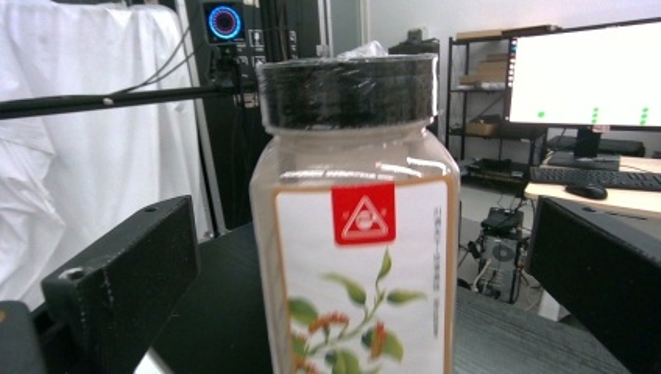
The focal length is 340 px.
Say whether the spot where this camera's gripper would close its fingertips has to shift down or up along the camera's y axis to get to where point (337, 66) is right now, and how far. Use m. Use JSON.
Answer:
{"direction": "up", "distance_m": 0.041}

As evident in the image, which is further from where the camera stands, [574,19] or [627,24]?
[574,19]

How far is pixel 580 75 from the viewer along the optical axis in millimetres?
1228

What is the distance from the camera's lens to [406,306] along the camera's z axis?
111 millimetres

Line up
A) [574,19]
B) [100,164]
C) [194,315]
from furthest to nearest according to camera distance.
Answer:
[574,19]
[100,164]
[194,315]

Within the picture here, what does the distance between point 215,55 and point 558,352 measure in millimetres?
1204

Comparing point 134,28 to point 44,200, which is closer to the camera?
point 44,200

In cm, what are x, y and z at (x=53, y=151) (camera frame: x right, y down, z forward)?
(-117.2, -14.6, 142.5)

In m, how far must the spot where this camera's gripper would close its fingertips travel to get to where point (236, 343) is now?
0.509

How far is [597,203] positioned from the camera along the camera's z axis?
3.295 ft

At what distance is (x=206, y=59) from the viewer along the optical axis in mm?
1847

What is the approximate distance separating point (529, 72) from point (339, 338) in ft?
5.089

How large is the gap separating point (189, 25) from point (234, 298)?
5.327ft

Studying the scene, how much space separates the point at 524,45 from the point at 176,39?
1629 millimetres

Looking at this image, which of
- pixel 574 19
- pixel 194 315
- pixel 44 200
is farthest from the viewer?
pixel 574 19

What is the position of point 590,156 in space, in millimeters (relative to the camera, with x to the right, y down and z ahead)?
(1039, -119, 1343)

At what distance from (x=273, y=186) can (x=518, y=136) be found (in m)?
2.962

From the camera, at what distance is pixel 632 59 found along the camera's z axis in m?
1.121

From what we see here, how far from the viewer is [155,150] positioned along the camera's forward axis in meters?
1.665

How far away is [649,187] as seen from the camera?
41.69 inches

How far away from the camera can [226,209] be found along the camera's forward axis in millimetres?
2085

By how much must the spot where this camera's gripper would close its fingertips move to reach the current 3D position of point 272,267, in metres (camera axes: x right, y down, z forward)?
(-0.028, 0.021, 0.001)

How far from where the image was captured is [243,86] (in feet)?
4.054

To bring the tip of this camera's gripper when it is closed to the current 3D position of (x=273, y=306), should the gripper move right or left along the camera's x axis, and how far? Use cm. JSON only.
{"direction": "left", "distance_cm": 2.9}

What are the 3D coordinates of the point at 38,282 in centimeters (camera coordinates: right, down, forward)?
(-121.6, 40.3, 140.1)

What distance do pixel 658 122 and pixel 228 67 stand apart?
57.55 inches

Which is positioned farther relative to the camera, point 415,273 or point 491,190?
point 491,190
